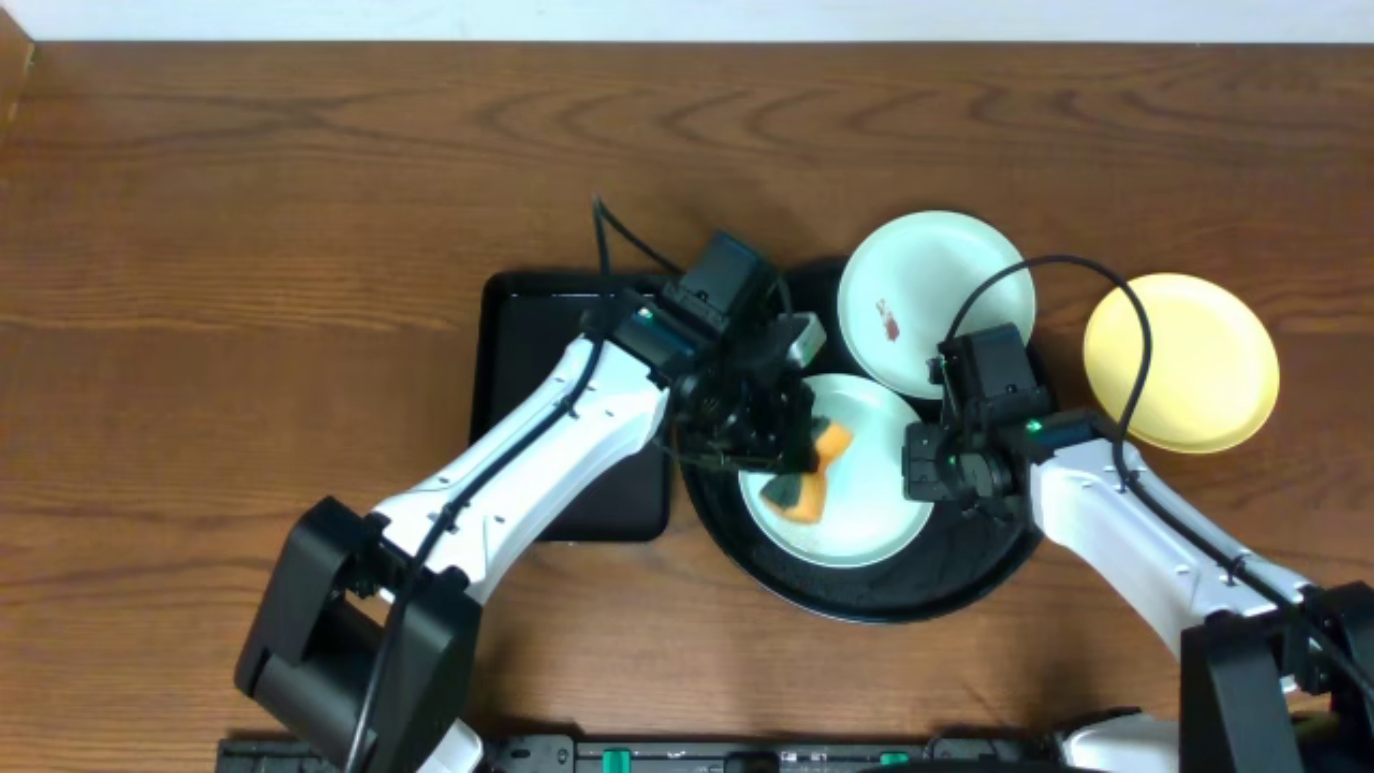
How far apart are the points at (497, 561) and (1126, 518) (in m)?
0.342
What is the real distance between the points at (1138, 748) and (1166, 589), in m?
0.140
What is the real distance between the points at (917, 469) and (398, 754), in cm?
49.8
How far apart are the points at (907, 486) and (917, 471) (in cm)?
1.5
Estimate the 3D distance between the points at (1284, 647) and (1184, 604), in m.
0.047
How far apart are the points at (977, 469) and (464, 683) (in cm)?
36.9
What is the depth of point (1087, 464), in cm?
59.6
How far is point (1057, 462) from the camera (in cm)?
60.5
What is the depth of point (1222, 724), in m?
0.435
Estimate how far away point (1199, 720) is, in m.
0.455
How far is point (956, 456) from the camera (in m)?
0.766
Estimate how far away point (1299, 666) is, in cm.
47.2
